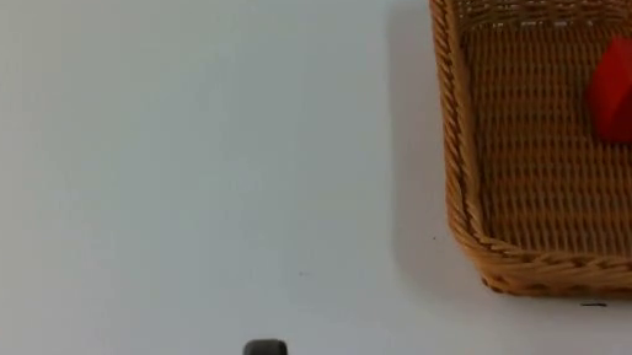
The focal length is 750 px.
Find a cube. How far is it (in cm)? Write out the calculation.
Pixel: (614, 93)
Edges: (608, 47), (608, 141)
Size in pixels = 141 - 47 = 94 px
Physical size ≈ 6.1 cm
Distance = focal length * physical size / size in pixels = 750 * 6.1 / 94 = 48.7 cm
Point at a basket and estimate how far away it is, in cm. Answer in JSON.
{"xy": [454, 120], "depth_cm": 45.3}
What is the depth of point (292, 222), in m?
0.493
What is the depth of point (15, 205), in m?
0.521
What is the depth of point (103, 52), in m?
0.621
